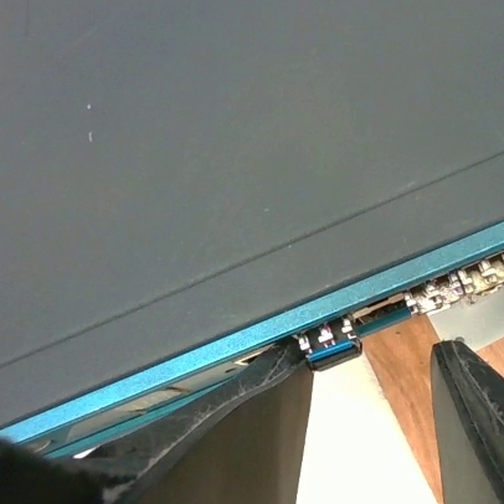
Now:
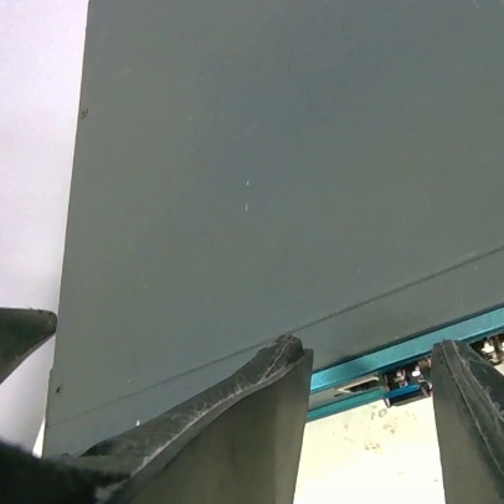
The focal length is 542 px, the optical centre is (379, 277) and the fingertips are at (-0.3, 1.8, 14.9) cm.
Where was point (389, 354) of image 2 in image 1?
[319, 306]
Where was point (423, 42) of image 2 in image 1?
out of view
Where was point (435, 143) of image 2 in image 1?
[350, 59]
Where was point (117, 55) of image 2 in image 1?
out of view
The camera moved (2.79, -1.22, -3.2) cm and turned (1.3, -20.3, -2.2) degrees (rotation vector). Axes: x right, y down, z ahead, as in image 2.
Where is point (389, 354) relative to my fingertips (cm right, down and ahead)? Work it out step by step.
Match in image 1: (319, 306)
Lens distortion: small
Corrected for the turn = (319, 306) rotated by (-1.3, 20.3, 2.2) degrees = (513, 321)
Parallax in x = 513 − 389 = 124 px
Pixels from centre = 513 − 379 = 134 px
Depth = (focal length × move right − pixels from centre × move ahead) / parallax = (542 × 2.79 − 134 × (-3.2)) / 124 = (1512.18 − (-428.8)) / 124 = 1940.98 / 124 = 15.7 cm
Right of the camera = (x − centre x) × depth / focal length = (389 − 379) × 15.7 / 542 = 0.3 cm
Down from the camera = (y − centre y) × depth / focal length = (354 − 277) × 15.7 / 542 = 2.2 cm
Offset = (right, down, depth) − fingertips = (0.3, 2.2, 15.7) − (-0.3, 1.8, 14.9) = (0.6, 0.4, 0.8) cm
Between the fingers? yes
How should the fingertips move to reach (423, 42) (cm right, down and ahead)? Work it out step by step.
Match in image 1: out of view, so can't triangulate
Estimated depth ≈ 18.9 cm
Right of the camera = (x − centre x) × depth / focal length = (423 − 379) × 18.9 / 542 = 1.5 cm
Down from the camera = (y − centre y) × depth / focal length = (42 − 277) × 18.9 / 542 = -8.2 cm
Offset = (right, down, depth) − fingertips = (1.5, -8.2, 18.9) − (-0.3, 1.8, 14.9) = (1.8, -10.0, 4.0) cm
Between the fingers? no
